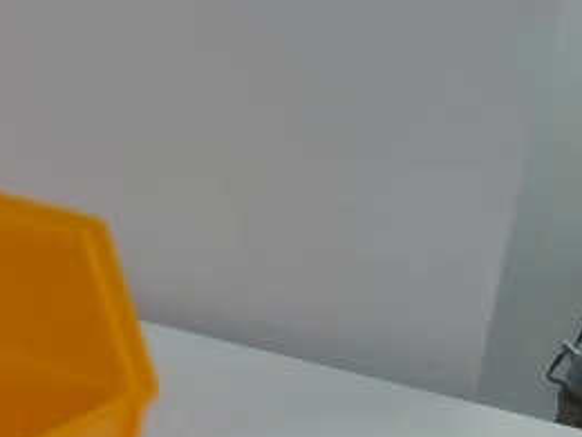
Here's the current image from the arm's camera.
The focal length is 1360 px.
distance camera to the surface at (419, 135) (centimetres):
81.9
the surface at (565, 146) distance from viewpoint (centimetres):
233.0
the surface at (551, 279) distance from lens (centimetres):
235.8
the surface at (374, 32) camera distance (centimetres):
81.4
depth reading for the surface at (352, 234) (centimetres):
83.4
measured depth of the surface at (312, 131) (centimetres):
82.9
